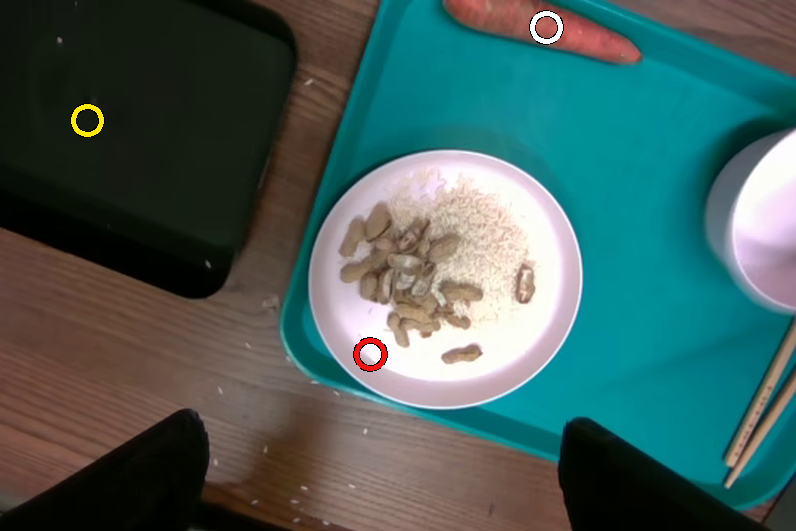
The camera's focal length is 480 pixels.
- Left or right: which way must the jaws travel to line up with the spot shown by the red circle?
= left
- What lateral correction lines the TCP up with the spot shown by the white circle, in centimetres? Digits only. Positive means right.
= 9.5
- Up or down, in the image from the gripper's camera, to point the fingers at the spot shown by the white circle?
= up
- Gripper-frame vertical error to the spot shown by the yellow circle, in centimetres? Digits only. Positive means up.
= 1.9
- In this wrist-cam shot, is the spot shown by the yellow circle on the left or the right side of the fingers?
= left
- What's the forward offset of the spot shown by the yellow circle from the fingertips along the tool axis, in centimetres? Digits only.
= 26.3
